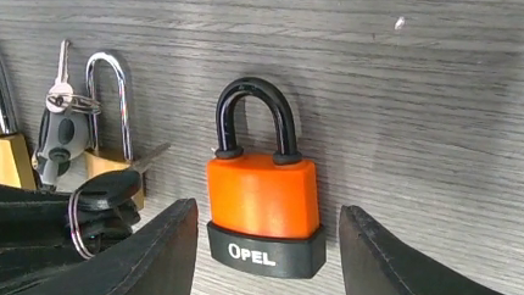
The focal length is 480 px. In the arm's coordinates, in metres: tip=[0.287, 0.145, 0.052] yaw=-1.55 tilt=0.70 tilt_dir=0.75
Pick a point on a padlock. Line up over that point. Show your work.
Padlock: at (266, 232)
Where the gripper would land: (294, 192)
Offset right in the picture ≈ -0.008 m
Offset up in the picture ≈ -0.016 m
Picture right, in the arm's axes = (cos(yaw), sin(yaw)) = (cos(-1.55), sin(-1.55)) = (0.021, -1.000)
Picture up, in the arm's axes = (-sin(yaw), cos(yaw)) = (1.000, 0.021)
Move = offset right · picture right + offset up · picture up = -0.008 · (0.021, -1.000) + (-0.016) · (1.000, 0.021) = (-0.016, 0.008) m
Goal = tip + move = (0.287, 0.145) + (-0.016, 0.008) = (0.271, 0.153) m
Length of the move = √((-0.016)² + 0.008²) = 0.018 m
Lined up to begin with (within 0.02 m)? 0.018 < 0.02, so yes
